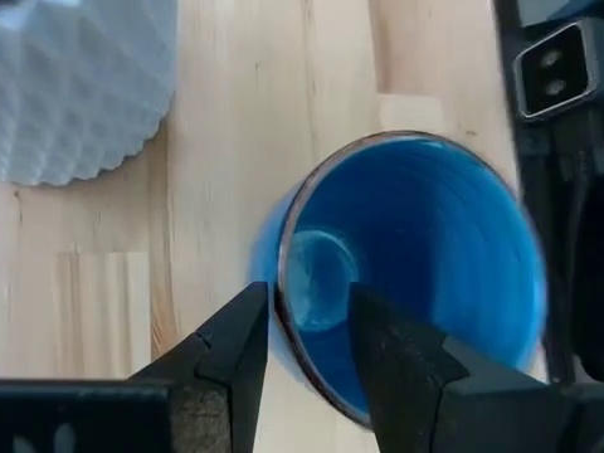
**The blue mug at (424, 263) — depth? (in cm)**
16.9

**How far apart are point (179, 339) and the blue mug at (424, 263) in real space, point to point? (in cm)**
11.9

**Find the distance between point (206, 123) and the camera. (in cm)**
21.4

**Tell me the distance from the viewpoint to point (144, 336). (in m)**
0.189

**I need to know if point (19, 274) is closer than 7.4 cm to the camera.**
no

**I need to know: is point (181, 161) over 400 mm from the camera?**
no

